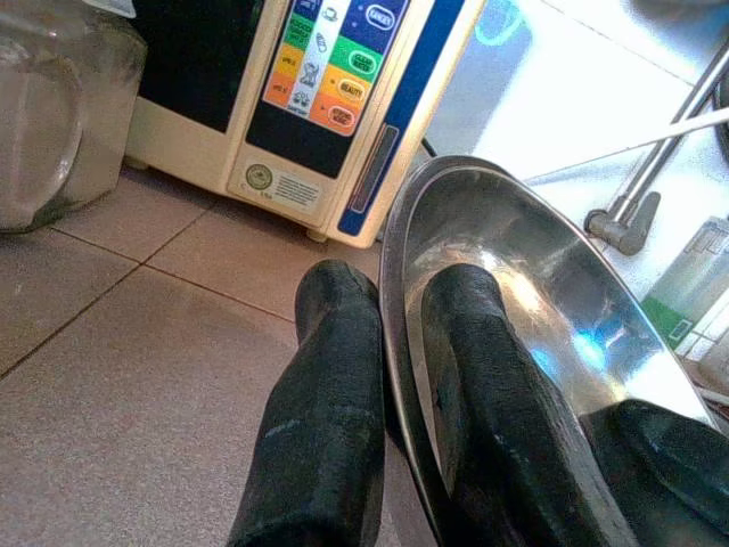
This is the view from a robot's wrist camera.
[request] Depth ordering question: the spot at (235, 74) in front of the spot at (678, 292) relative to the camera? (yes/no)
[reply] yes
[request] I want to know how far the spot at (202, 409) is from the camera. Measure in centimetres.
[reply] 18.9 centimeters
[request] How far away does the spot at (14, 280) sit from the point where this was shot (centimetres)?
[reply] 20.7 centimeters
[request] Distance, the spot at (79, 122) to the spot at (14, 280) (centimetres)?
[reply] 8.3 centimeters
[request] Now determine: the spot at (113, 365) or the spot at (338, 334), which is farther from the camera?
[reply] the spot at (113, 365)
[request] What's the distance to the spot at (79, 122) from the camera position (centimetres)?
[reply] 22.7 centimeters
[request] Report the point-to-point distance between the spot at (113, 365) and the spot at (338, 334). Measure in centimetres.
[reply] 15.8 centimeters
